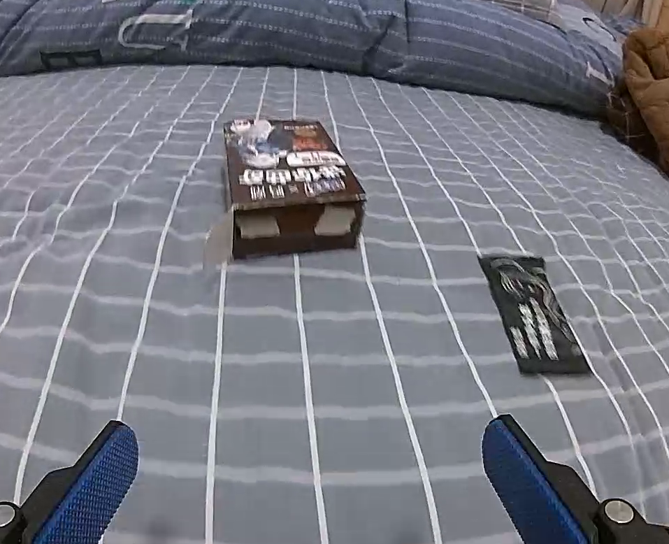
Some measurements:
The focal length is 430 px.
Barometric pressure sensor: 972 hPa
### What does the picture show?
A brown box and a small black packet lie on a grey bedsheet with white grid lines, with a blue gripper's fingers in front and bedding behind.

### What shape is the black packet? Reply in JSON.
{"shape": "rectangular"}

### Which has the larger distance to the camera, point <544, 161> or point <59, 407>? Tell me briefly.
Of point <544, 161> and point <59, 407>, the camera is farther from point <544, 161>.

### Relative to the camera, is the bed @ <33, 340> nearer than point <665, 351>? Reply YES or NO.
YES.

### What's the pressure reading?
The pressure reading is 972 hPa.

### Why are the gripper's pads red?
They're blue, not red.

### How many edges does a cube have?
A cube has 12 edges.

